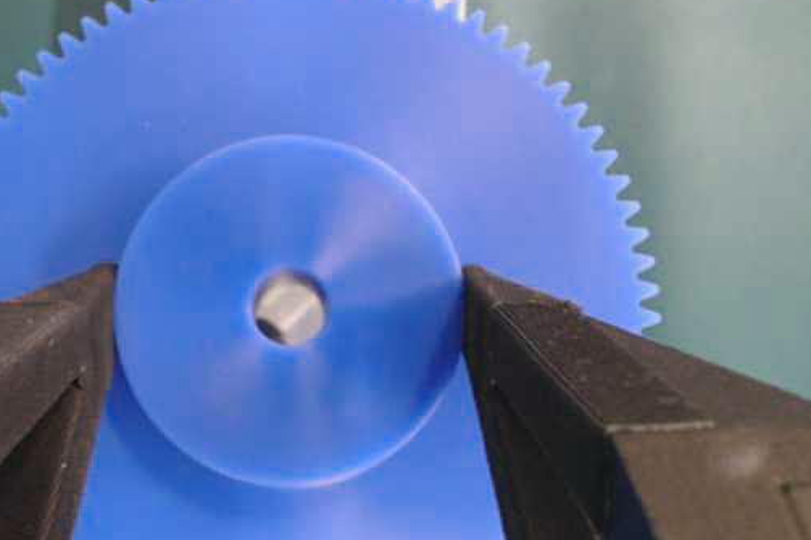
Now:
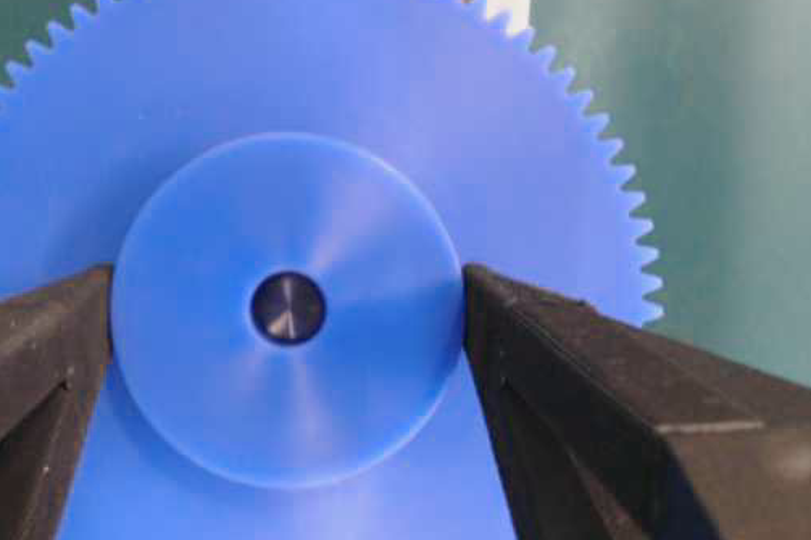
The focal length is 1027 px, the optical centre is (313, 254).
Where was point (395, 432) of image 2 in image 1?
moved
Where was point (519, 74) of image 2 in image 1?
moved
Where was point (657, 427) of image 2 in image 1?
on the gripper
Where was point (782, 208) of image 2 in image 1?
out of view
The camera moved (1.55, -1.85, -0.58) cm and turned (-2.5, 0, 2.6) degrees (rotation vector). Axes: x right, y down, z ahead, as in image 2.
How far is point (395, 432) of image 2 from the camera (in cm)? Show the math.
Match in image 1: it moved, so can't triangulate
Depth ≈ 16.1 cm
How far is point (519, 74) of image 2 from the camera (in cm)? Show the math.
Match in image 1: it moved, so can't triangulate
Depth ≈ 17.2 cm
